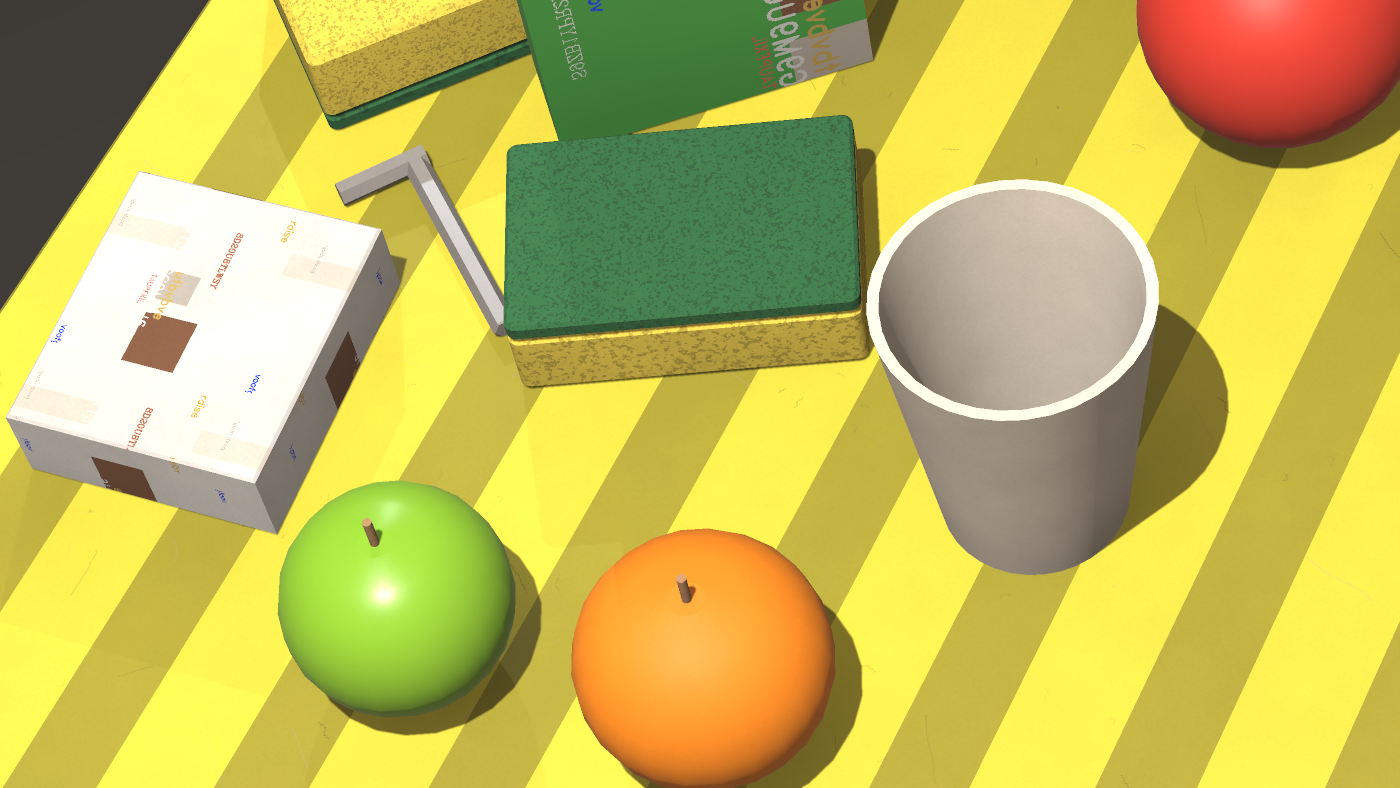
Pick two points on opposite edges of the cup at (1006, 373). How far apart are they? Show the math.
Physical size ≈ 6.7 cm
Edges: (879, 355), (1144, 394)
Apparent size = √((1144 - 879)² + (394 - 355)²) = 268 px
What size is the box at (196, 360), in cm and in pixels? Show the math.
Physical size ≈ 9.1 cm
Edges: (131, 494), (274, 203)
Apparent size = √((274 - 131)² + (494 - 203)²) = 324 px
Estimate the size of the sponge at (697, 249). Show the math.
Physical size ≈ 9.8 cm
Edges: (505, 266), (864, 235)
Apparent size = √((864 - 505)² + (266 - 235)²) = 360 px
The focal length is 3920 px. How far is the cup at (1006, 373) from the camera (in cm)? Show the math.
Distance from the camera = focal length · physical size / apparent size = 3920 · 6.7 / 268 = 98.0 cm
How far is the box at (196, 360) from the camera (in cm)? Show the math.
Distance from the camera = focal length · physical size / apparent size = 3920 · 9.1 / 324 = 110.1 cm
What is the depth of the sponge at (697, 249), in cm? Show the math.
Distance from the camera = focal length · physical size / apparent size = 3920 · 9.8 / 360 = 106.7 cm
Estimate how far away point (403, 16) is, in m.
1.118
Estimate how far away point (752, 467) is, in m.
1.059
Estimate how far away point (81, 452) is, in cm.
106.9
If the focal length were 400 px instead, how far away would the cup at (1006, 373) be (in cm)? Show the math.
Distance from the camera = focal length · physical size / apparent size = 400 · 6.7 / 268 = 10.0 cm
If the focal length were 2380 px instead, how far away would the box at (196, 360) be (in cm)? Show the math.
Distance from the camera = focal length · physical size / apparent size = 2380 · 9.1 / 324 = 66.8 cm
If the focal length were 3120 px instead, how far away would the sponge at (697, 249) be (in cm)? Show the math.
Distance from the camera = focal length · physical size / apparent size = 3120 · 9.8 / 360 = 84.9 cm
